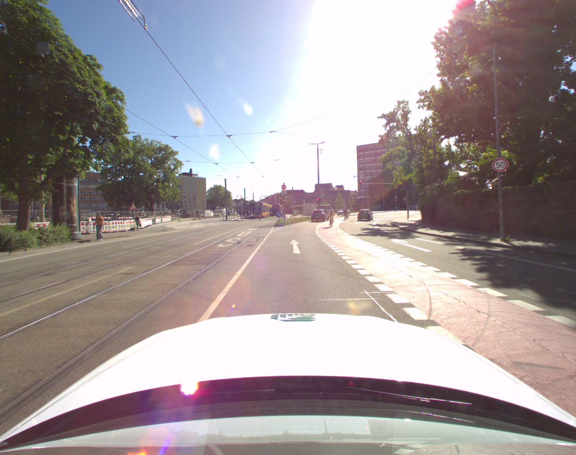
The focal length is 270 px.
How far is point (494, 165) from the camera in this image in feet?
39.0

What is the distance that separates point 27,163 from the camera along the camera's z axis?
14.1 meters

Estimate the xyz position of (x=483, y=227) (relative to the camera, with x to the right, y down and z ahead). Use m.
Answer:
(11.71, -0.04, 16.46)

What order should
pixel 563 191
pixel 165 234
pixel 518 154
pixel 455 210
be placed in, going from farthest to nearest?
pixel 165 234, pixel 455 210, pixel 518 154, pixel 563 191

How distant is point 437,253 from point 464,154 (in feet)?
94.4

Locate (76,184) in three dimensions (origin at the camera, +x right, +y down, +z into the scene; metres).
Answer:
(-13.58, -2.71, 17.49)

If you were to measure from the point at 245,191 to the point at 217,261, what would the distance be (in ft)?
203

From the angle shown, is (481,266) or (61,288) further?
(481,266)

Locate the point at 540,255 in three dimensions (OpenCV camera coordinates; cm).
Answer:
(825, 87, 901)

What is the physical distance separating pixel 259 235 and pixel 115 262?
8.99 metres

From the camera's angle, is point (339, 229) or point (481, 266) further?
point (339, 229)

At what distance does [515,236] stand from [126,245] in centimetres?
1911

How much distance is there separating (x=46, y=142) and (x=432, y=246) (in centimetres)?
1854

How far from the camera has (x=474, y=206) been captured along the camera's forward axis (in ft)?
56.0

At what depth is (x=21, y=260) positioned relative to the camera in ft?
32.6

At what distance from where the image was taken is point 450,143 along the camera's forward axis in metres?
32.1

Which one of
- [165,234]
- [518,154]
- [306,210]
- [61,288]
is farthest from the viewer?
[306,210]

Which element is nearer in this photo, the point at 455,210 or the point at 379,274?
the point at 379,274

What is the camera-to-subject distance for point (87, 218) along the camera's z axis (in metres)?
23.5

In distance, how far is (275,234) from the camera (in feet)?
58.9

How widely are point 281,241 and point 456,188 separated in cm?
1546

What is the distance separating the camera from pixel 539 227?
12.9m

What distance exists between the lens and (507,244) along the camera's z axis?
11.0m
